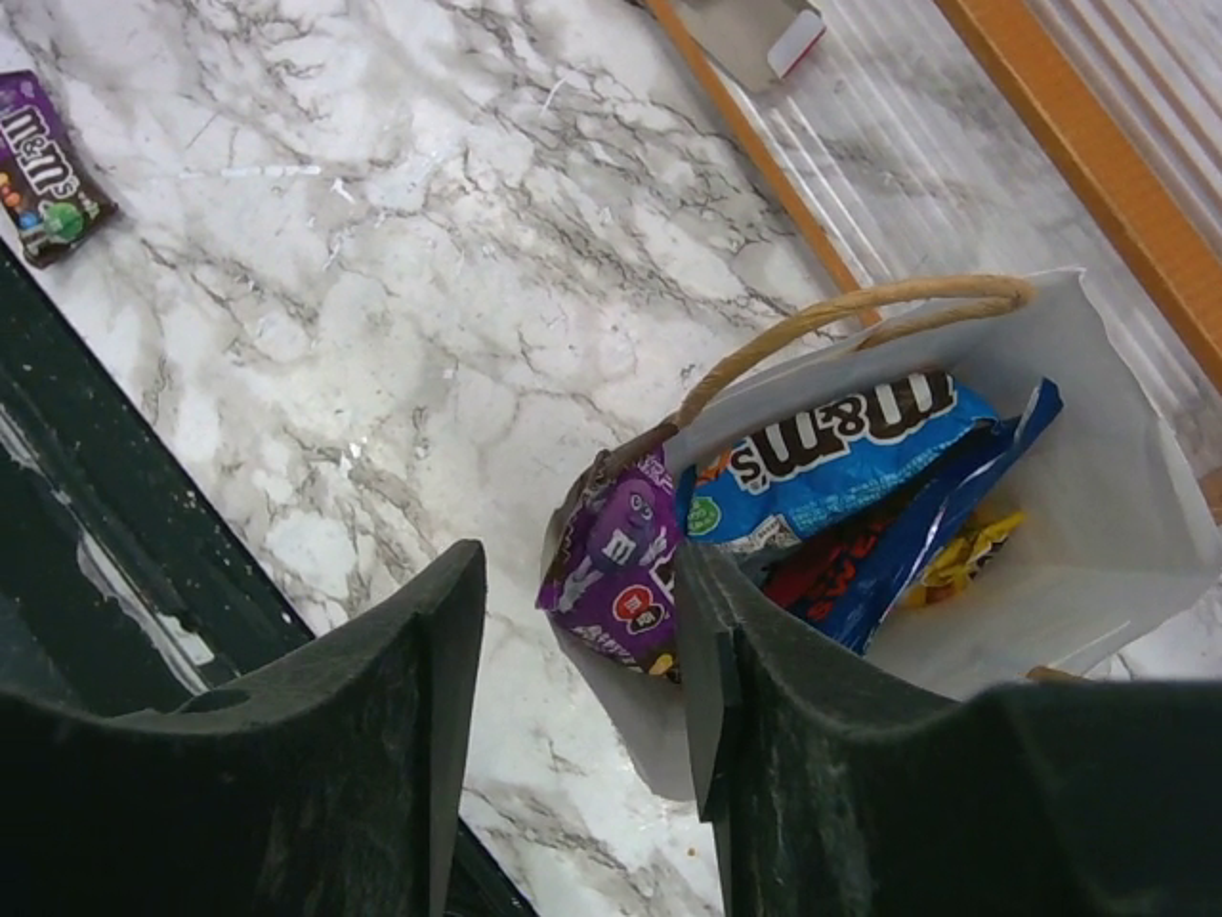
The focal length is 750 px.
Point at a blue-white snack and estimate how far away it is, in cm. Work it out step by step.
Pixel: (860, 459)
Edge pixels: (811, 410), (860, 509)
Span in pixels = sqrt((860 - 811)^2 + (509 - 410)^2) = 110 px
Physical span ≈ 3.7 cm
Depth = focal length * physical span / span in pixels = 750 * 3.7 / 110 = 25.2 cm
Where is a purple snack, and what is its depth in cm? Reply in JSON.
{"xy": [621, 564], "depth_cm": 18.8}
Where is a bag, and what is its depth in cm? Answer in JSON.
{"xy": [1127, 516], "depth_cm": 20.5}
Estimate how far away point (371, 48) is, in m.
0.441
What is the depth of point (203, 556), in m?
0.422
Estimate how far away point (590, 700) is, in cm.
39.0
